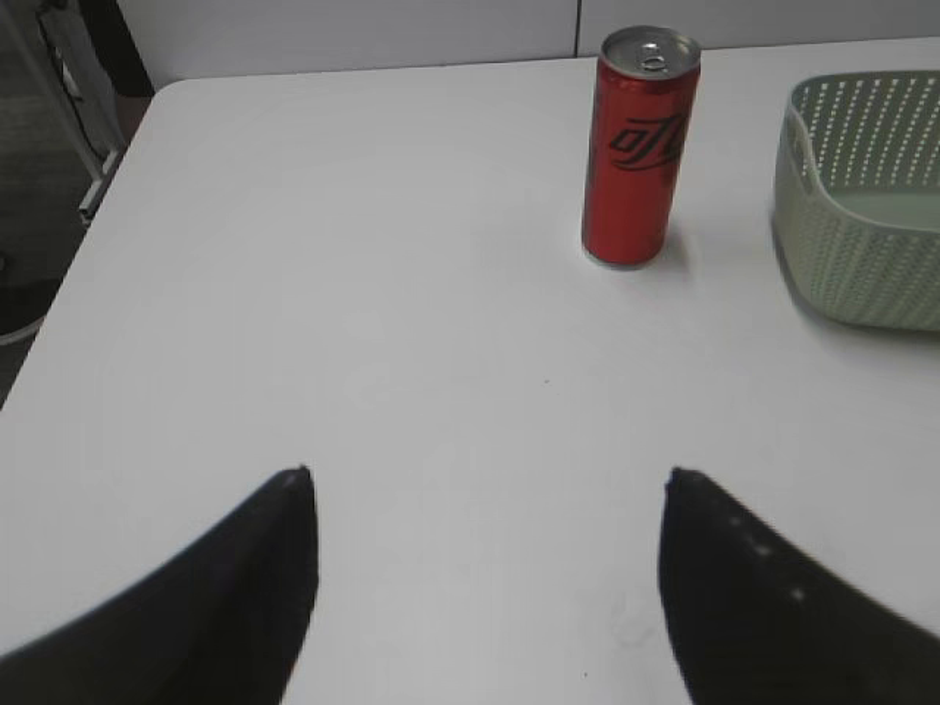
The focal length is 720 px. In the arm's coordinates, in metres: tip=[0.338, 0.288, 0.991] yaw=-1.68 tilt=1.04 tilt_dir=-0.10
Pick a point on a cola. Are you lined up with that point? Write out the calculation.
Cola: at (639, 147)
Where the gripper would land, going straight down: below the picture
Error right in the picture ≈ 0.090 m
Error up in the picture ≈ 0.294 m
Picture right, in the arm's axes = (cos(yaw), sin(yaw)) = (cos(-1.68), sin(-1.68)) = (-0.109, -0.994)
Picture up, in the arm's axes = (-sin(yaw), cos(yaw)) = (0.994, -0.109)
Move = error right * picture right + error up * picture up = 0.090 * (-0.109, -0.994) + 0.294 * (0.994, -0.109) = (0.282, -0.122) m
Target = tip + move = (0.338, 0.288) + (0.282, -0.122) = (0.620, 0.166) m
Distance to move = sqrt(0.282^2 + (-0.122)^2) = 0.307 m
Lined up (within 0.02 m)? 0.307 >= 0.02, so no
